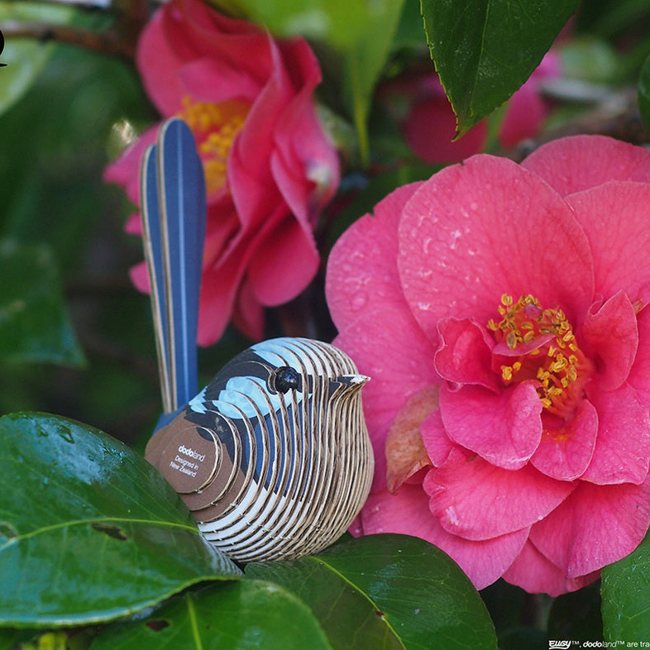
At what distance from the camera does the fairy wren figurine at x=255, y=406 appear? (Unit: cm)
About 23.8 cm.
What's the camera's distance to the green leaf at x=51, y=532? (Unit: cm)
21.9 cm, roughly.
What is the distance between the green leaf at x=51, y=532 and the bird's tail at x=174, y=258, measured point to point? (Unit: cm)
Roughly 7.6 cm in a straight line.
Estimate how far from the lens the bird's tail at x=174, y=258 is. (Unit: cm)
It's about 27.2 cm away.
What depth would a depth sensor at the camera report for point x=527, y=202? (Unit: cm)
Depth: 25.6 cm.
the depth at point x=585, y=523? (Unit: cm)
Depth: 25.0 cm.
